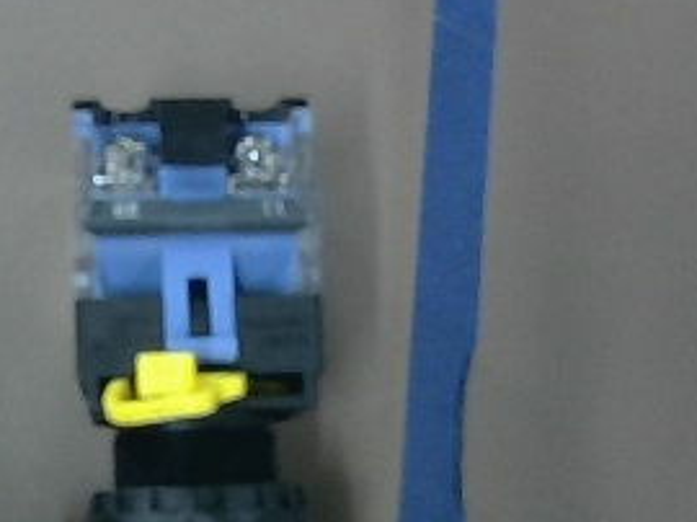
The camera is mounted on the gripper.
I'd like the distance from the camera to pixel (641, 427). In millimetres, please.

approx. 183mm

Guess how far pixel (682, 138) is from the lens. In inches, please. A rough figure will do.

approx. 8in

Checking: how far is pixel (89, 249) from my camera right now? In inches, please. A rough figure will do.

approx. 6in

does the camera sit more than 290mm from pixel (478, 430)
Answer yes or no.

no

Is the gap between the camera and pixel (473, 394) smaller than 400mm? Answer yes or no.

yes

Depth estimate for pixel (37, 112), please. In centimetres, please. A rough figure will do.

approx. 18cm

